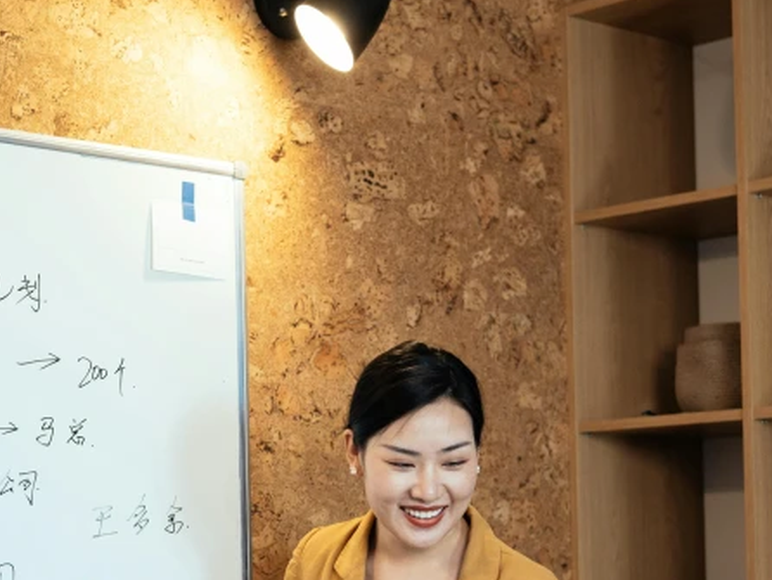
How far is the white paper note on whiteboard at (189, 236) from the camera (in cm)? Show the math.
Edge pixels: (189, 180), (189, 278)
Real span ≈ 16.5 cm
Apparent span = 278 − 180 = 98 px
Focal length ≈ 1470 px
Distance = focal length × real span ÷ apparent span = 1470 × 16.5 ÷ 98 = 247.5 cm
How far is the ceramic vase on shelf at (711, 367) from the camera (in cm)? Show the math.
Edge pixels: (707, 323), (707, 411)
Real span ≈ 17.8 cm
Apparent span = 411 − 323 = 88 px
Distance = focal length × real span ÷ apparent span = 1470 × 17.8 ÷ 88 = 297.3 cm
